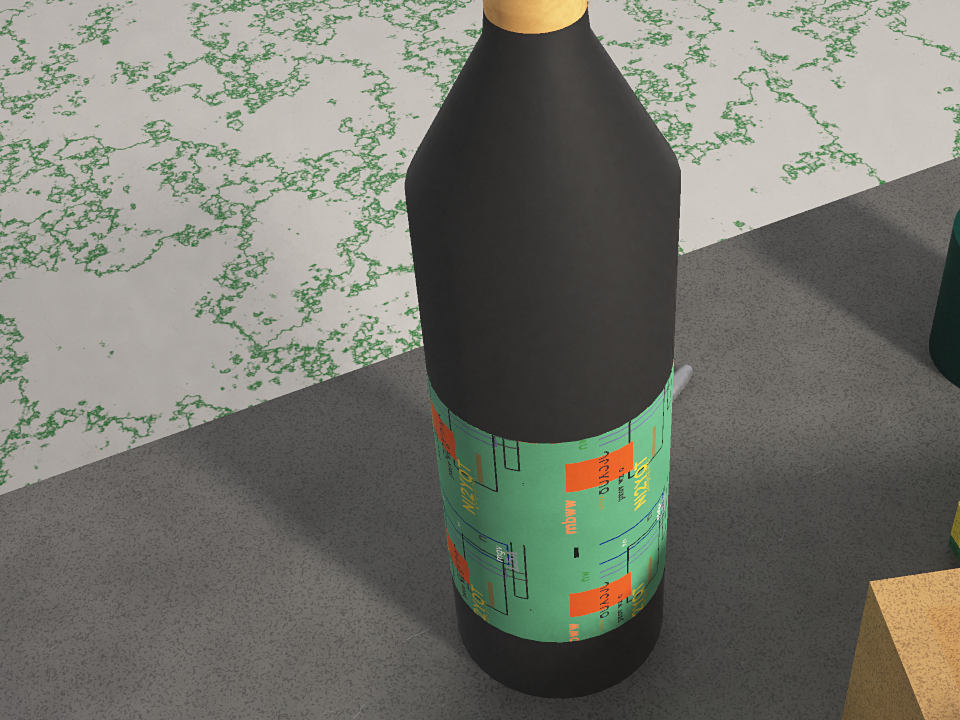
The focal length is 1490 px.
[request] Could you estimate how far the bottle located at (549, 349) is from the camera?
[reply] about 18.4 in
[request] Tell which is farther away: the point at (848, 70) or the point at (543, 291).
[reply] the point at (848, 70)
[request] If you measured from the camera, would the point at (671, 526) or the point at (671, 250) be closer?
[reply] the point at (671, 250)
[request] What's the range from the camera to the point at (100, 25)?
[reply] about 96.2 in
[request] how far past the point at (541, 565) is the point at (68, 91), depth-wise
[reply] about 69.6 in
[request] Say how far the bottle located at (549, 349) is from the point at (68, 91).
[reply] about 78.9 in
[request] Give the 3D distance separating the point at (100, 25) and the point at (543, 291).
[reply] about 85.1 in
